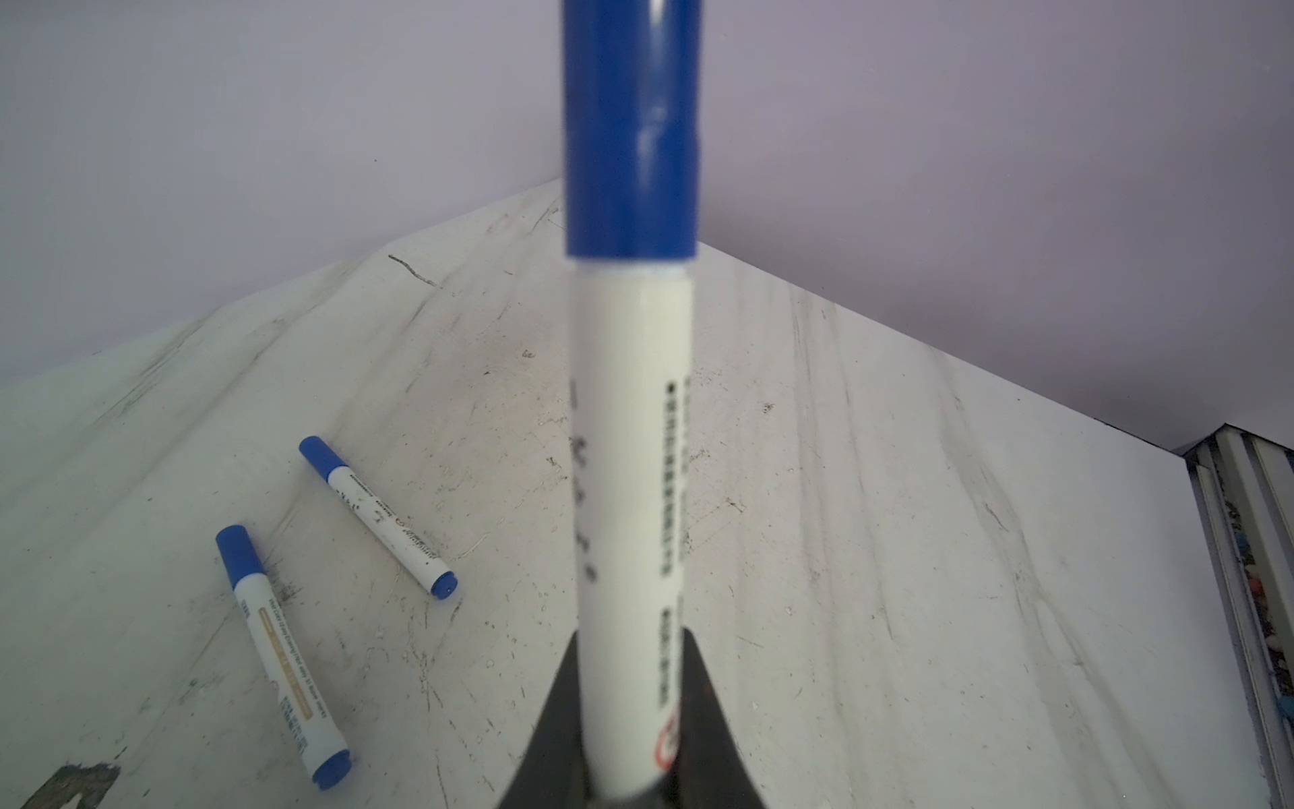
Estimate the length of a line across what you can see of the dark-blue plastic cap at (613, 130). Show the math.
True size ~ 1.3 cm
Endpoints: (564, 130), (697, 130)
Apparent size = 697 - 564 = 133 px
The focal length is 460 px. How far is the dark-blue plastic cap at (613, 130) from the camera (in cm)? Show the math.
Distance = focal length * true size / apparent size = 460 * 1.3 / 133 = 4.5 cm
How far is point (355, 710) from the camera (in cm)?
20.8
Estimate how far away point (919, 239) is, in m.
0.469
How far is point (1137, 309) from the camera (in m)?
0.400
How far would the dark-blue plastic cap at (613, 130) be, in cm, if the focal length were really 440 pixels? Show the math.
Distance = focal length * true size / apparent size = 440 * 1.3 / 133 = 4.3 cm
